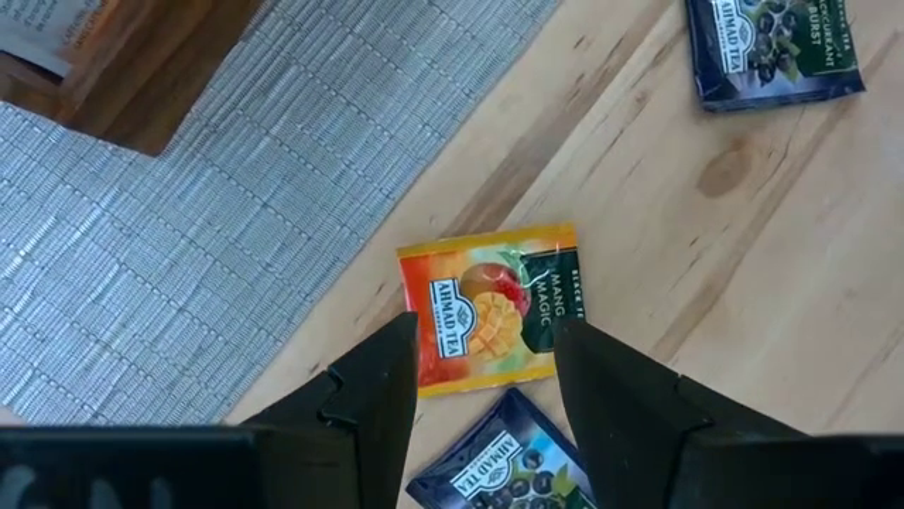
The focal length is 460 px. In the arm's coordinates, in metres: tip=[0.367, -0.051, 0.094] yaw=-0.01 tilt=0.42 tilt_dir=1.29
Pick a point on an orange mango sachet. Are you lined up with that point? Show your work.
Orange mango sachet: at (492, 307)
Going straight down, the gripper lands at: (458, 315)
Gap right in the picture ≈ 0.014 m
Gap up in the picture ≈ 0.003 m
Picture right, in the arm's axes = (cos(yaw), sin(yaw)) = (cos(-0.01), sin(-0.01)) = (1.000, -0.010)
Picture up, in the arm's axes = (-sin(yaw), cos(yaw)) = (0.010, 1.000)
Move = gap right · picture right + gap up · picture up = 0.014 · (1.000, -0.010) + 0.003 · (0.010, 1.000) = (0.014, 0.003) m
Goal = tip + move = (0.367, -0.051) + (0.014, 0.003) = (0.381, -0.048) m
Distance to move = √(0.014² + 0.003²) = 0.014 m
Lined up (within 0.02 m)? 0.014 < 0.02, so yes
